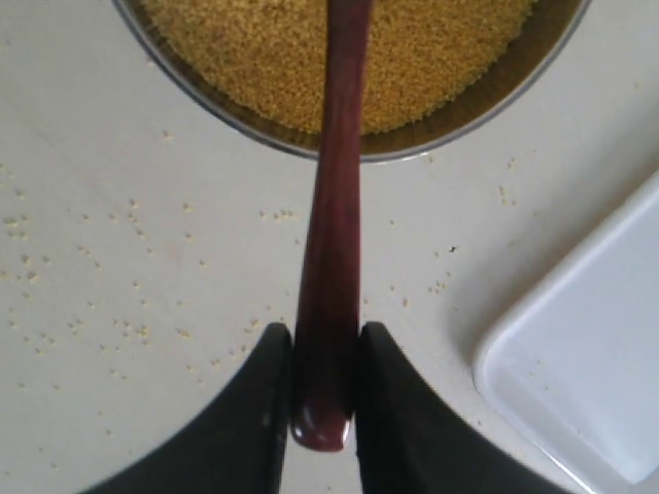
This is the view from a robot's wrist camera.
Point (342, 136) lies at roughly 11 centimeters from the camera.
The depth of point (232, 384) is 9 centimeters.
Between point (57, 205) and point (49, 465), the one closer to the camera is point (57, 205).
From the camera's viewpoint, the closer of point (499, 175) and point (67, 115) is point (67, 115).
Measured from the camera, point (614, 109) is 23 centimeters away.
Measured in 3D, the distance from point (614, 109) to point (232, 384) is 22 centimeters.
